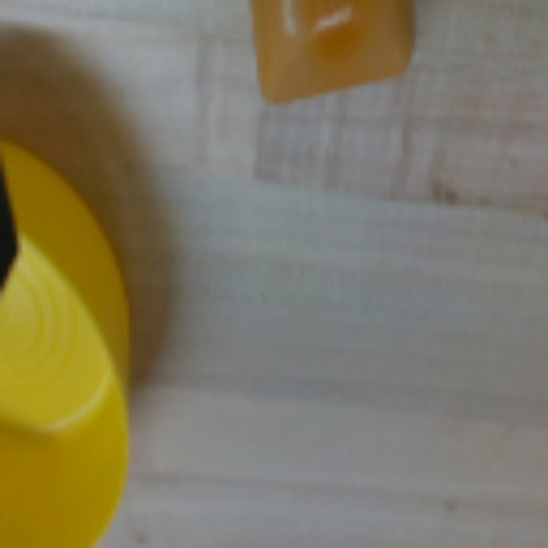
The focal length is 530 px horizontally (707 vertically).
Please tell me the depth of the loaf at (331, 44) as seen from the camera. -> The depth of the loaf at (331, 44) is 14cm.
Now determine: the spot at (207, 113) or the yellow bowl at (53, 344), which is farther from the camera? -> Between the spot at (207, 113) and the yellow bowl at (53, 344), the more distant from the lens is the yellow bowl at (53, 344).
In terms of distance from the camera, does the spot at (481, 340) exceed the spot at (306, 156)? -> yep
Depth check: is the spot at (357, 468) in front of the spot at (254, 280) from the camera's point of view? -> nope
